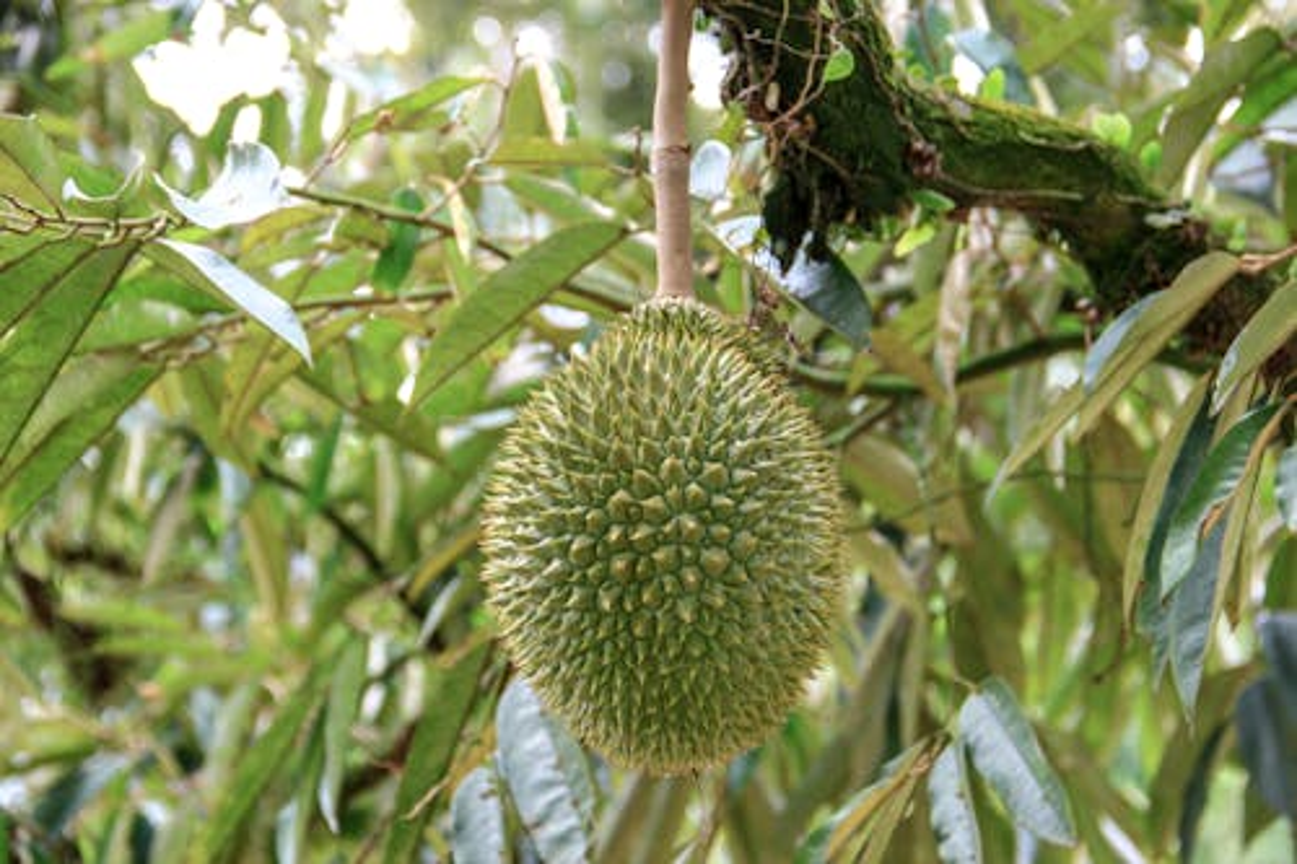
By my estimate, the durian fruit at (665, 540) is 1.103m from the camera.
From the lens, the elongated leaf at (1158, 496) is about 1.202m away.
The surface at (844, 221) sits 1.273m from the camera.
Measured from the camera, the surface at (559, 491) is 1.136m away.
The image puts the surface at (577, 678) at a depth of 1.118m.
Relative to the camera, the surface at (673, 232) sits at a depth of 1.159m.
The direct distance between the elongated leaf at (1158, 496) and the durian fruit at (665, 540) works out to 0.267m.
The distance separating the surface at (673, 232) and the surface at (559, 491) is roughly 0.138m.
